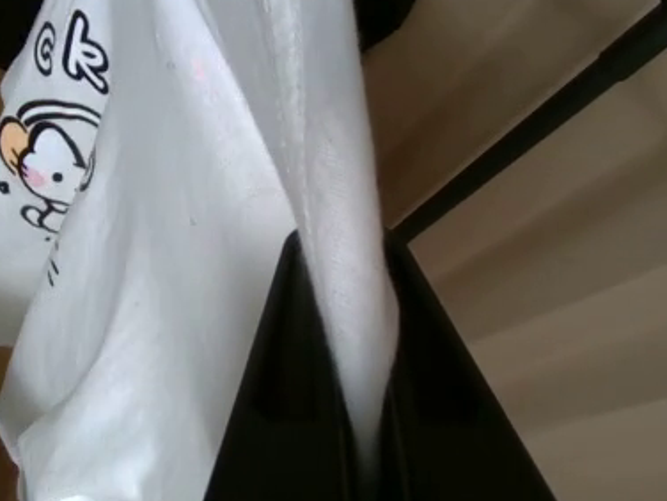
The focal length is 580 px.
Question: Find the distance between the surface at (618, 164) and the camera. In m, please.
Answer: Looks like 0.672 meters.

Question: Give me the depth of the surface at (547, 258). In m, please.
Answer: Roughly 0.790 meters from the viewpoint.

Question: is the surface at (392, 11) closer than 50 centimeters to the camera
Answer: No.

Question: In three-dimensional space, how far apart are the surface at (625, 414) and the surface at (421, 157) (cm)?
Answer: Around 46.2 centimeters.

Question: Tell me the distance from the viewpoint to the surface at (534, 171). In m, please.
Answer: It's roughly 0.747 meters from the lens.

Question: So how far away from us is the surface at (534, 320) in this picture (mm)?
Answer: Close to 847 millimeters.

